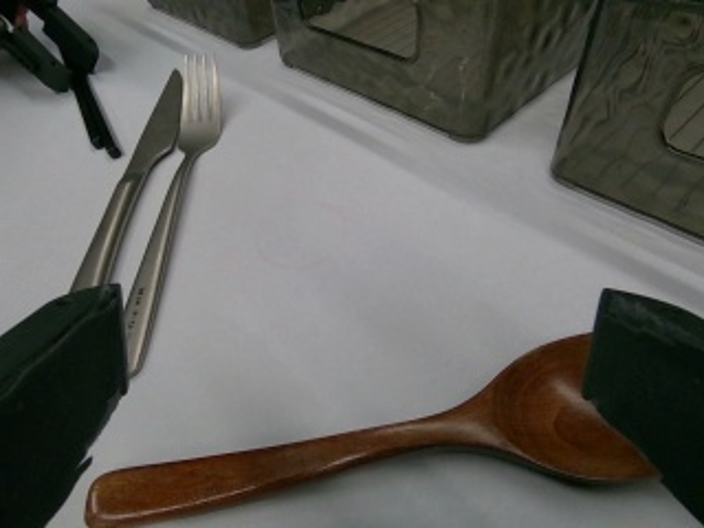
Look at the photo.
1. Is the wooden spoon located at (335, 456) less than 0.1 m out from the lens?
No
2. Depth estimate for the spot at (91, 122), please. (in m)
Approximately 0.270 m
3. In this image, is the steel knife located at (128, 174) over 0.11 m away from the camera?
Yes
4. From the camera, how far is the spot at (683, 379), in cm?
Approximately 7.3 cm
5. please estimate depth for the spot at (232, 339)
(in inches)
Approximately 6.7 in
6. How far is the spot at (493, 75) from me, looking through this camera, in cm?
Approximately 21.5 cm
